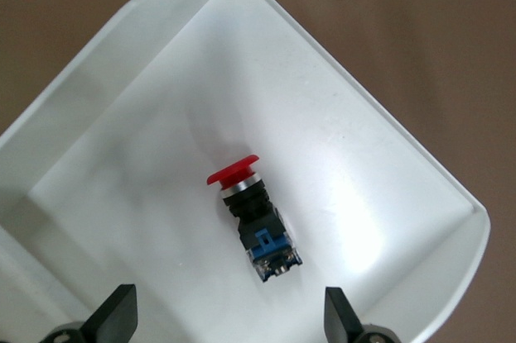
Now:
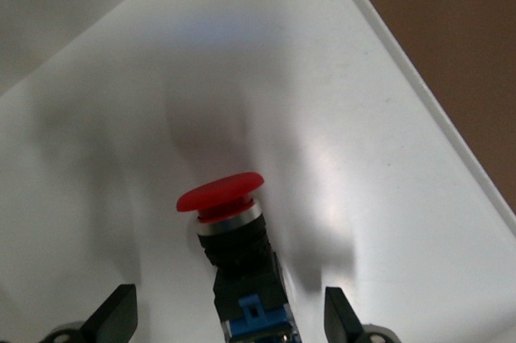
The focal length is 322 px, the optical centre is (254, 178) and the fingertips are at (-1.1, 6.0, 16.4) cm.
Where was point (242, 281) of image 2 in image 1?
[255, 222]
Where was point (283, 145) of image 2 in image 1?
[270, 135]
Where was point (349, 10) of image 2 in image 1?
[298, 41]
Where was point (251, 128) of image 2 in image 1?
[247, 129]
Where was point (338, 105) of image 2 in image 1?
[302, 103]
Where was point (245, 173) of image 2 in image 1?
[247, 156]
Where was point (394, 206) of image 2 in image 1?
[352, 164]
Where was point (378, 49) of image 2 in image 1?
[322, 62]
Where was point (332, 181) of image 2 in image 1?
[307, 153]
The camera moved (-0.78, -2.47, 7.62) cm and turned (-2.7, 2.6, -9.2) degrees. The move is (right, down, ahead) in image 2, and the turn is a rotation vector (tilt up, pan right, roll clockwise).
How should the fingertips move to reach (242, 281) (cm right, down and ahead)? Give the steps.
Same point in image 1: (255, 222)
Lens distortion: small
Without the rotation = (255, 222) rotated by (2.7, -2.6, 9.2) degrees = (235, 205)
Shift in y = 205 - 281 = -76 px
Pixels from centre = 205 - 178 = 27 px
Depth = (focal length * move down - pixels from centre * move ahead) / shift = (322 * (-2.47) - 27 * 7.62) / (-76) = (-795.34 - 205.74) / (-76) = -1001.08 / (-76) = 13.2 cm
Right of the camera = (x - centre x) * depth / focal length = (242 - 254) * 13.2 / 322 = -0.5 cm
Down from the camera = (y - centre y) * depth / focal length = (281 - 178) * 13.2 / 322 = 4.2 cm
Offset = (right, down, depth) - fingertips = (-0.5, 4.2, 13.2) - (-1.1, 6.0, 16.4) = (0.6, -1.8, -3.2) cm
Would closing now pinch that exact spot? no
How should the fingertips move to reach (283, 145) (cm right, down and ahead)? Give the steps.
Same point in image 1: (270, 135)
Lens distortion: small
Without the rotation = (270, 135) rotated by (2.7, -2.6, 9.2) degrees = (263, 122)
Shift in y = 122 - 145 = -23 px
Pixels from centre = 122 - 178 = -56 px
Depth = (focal length * move down - pixels from centre * move ahead) / shift = (322 * (-2.47) - (-56) * 7.62) / (-23) = (-795.34 - (-426.72)) / (-23) = -368.62 / (-23) = 16.0 cm
Right of the camera = (x - centre x) * depth / focal length = (283 - 254) * 16.0 / 322 = 1.4 cm
Down from the camera = (y - centre y) * depth / focal length = (145 - 178) * 16.0 / 322 = -1.6 cm
Offset = (right, down, depth) - fingertips = (1.4, -1.6, 16.0) - (-1.1, 6.0, 16.4) = (2.5, -7.6, -0.4) cm
Would closing now pinch that exact spot? no
